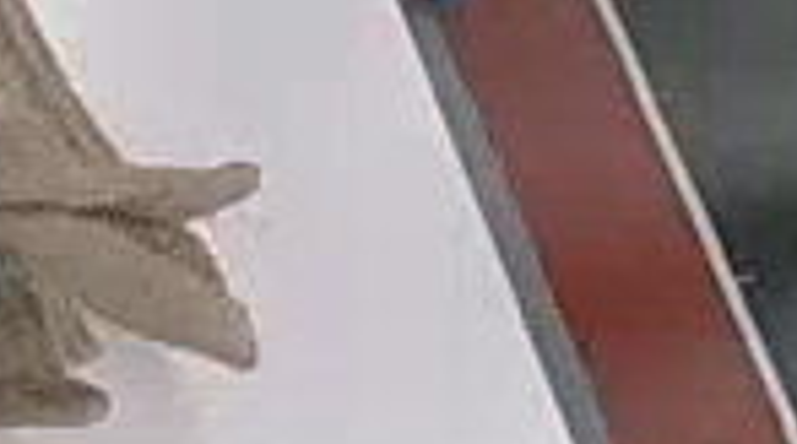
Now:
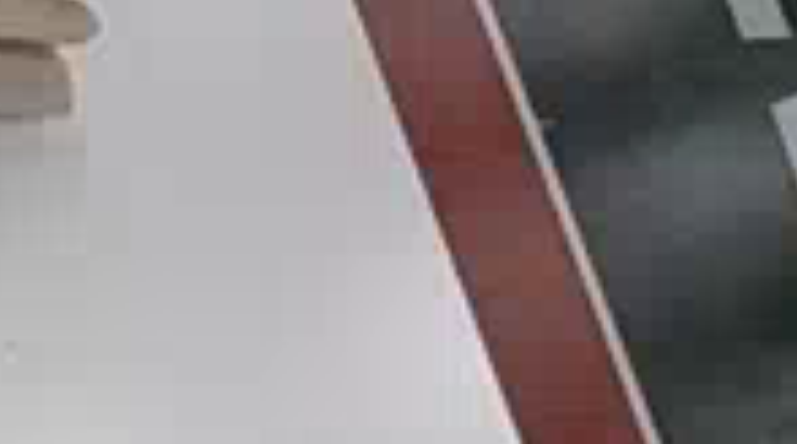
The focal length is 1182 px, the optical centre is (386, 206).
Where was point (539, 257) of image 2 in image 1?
[741, 422]
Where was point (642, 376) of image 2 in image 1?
out of view
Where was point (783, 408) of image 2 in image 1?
out of view
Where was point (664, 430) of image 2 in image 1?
out of view
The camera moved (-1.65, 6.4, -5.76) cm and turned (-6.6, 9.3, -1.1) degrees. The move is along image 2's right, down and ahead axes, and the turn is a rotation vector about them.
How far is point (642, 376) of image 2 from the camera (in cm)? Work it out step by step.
Match in image 1: out of view, so can't triangulate
Estimated depth: about 326.0 cm
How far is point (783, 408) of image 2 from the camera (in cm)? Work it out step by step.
Match in image 1: out of view, so can't triangulate
Estimated depth: about 444.6 cm
